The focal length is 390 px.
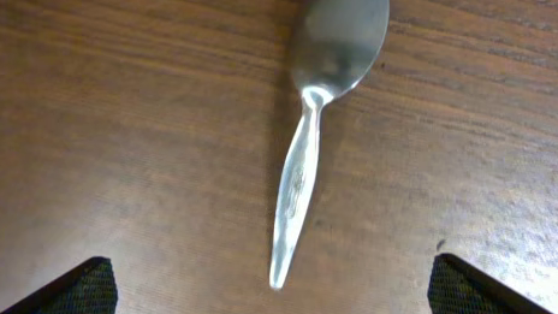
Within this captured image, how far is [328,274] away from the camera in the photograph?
16.7cm

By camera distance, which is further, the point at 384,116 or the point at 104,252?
the point at 104,252

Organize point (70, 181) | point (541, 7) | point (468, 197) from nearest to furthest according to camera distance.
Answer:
point (541, 7) → point (468, 197) → point (70, 181)

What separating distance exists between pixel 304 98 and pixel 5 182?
140mm

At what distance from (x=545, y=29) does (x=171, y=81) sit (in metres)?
0.12

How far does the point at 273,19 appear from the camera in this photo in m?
0.13

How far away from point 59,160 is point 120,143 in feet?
0.10

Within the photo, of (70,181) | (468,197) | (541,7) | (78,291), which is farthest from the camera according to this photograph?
(70,181)

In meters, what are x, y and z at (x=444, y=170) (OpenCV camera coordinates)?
(0.059, 0.005, 0.140)

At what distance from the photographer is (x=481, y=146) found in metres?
0.13

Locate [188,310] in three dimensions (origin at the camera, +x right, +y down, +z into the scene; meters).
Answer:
(-0.043, 0.072, 0.187)

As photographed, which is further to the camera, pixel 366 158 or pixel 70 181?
pixel 70 181

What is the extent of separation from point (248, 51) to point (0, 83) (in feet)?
0.33

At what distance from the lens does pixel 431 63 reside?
125 millimetres

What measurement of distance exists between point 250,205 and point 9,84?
10.6 centimetres

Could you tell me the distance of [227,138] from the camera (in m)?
0.15

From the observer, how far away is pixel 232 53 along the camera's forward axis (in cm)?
13.3

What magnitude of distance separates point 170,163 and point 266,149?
1.55 inches

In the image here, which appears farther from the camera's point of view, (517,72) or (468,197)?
(468,197)

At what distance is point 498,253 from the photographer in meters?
0.15

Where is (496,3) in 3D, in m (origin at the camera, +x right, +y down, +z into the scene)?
(0.066, -0.047, 0.116)

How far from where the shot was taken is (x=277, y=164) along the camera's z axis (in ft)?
0.49

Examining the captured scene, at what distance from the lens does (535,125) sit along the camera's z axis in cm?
12.9
